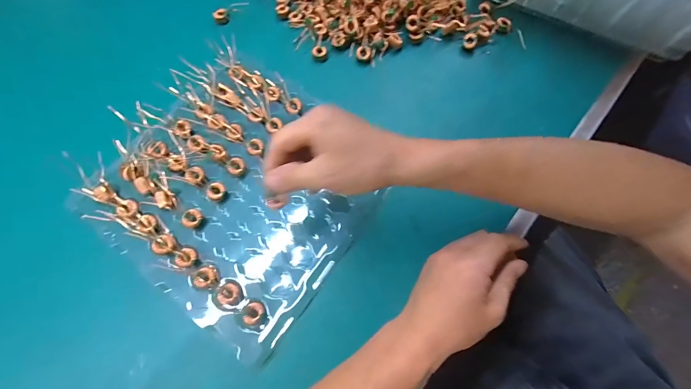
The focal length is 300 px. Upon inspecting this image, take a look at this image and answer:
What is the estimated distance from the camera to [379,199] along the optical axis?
34.7 centimetres

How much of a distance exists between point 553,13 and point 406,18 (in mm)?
198

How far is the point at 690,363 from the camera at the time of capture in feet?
2.82

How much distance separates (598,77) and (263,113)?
441mm

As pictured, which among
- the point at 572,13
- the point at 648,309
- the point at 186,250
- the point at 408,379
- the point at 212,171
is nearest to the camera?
the point at 408,379

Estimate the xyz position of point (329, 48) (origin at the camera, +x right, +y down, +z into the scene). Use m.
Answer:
(-0.023, -0.212, 0.431)

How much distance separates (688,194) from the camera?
229mm

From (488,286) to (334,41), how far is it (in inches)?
14.69

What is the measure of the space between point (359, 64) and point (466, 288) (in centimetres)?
32.9

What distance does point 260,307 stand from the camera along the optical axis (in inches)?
11.85

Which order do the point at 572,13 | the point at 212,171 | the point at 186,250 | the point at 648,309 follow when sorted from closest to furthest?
the point at 186,250
the point at 212,171
the point at 572,13
the point at 648,309

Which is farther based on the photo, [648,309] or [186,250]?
[648,309]

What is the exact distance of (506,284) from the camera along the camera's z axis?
27.0 cm

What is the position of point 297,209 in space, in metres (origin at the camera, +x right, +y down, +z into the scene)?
(-0.055, 0.018, 0.345)

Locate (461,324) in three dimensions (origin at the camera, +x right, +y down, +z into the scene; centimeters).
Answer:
(9.7, 10.9, 25.1)

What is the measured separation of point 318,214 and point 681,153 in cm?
91.2

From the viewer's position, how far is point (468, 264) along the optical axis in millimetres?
259

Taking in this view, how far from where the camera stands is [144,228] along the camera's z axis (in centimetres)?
32.3

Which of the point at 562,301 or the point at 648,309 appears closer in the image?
the point at 562,301

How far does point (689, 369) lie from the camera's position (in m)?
0.86

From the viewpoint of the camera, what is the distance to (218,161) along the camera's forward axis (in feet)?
1.18

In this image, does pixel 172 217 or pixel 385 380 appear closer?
pixel 385 380

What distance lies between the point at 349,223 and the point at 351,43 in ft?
0.87
